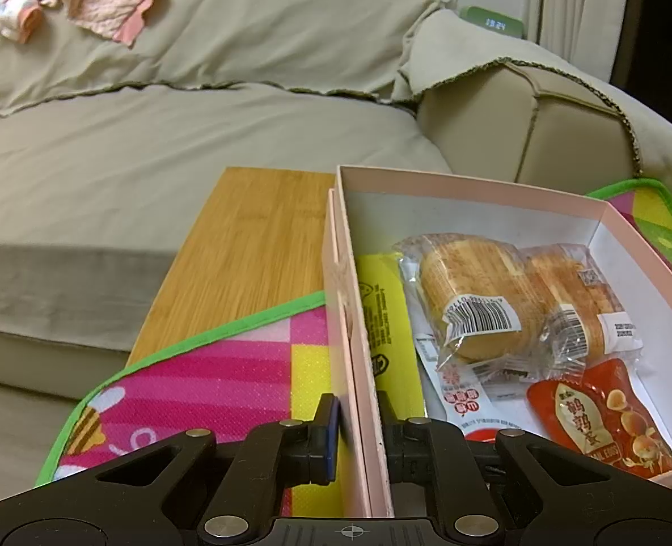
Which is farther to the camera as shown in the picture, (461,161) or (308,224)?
(461,161)

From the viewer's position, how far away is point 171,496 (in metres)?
0.064

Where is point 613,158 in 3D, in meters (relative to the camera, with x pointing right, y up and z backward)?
(0.294, 0.128, -0.374)

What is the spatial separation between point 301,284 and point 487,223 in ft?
0.395

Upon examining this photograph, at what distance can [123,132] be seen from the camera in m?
0.606

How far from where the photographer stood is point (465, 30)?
0.588 m

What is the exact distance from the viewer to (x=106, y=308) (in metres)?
0.472

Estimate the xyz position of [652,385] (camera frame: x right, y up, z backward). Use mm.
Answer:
(174, -59, -180)

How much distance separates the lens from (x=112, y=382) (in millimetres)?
179

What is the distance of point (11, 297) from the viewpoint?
466mm

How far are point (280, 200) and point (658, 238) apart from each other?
1.347ft

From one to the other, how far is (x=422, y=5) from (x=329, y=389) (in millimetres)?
908

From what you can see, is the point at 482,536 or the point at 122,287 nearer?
the point at 482,536

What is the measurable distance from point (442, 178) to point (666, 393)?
174 millimetres

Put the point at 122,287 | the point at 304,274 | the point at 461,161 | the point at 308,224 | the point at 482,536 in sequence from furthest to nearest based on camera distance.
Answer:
the point at 461,161 → the point at 122,287 → the point at 308,224 → the point at 304,274 → the point at 482,536

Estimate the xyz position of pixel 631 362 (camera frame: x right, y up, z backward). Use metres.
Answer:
(0.165, -0.047, -0.193)

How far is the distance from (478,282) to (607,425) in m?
0.095

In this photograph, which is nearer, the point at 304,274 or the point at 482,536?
the point at 482,536

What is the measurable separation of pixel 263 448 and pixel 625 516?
72mm

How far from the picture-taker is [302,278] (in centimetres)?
26.5

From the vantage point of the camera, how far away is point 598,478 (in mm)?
64

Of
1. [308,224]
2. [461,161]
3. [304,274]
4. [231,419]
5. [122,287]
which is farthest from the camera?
[461,161]

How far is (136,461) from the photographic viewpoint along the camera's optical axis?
74mm
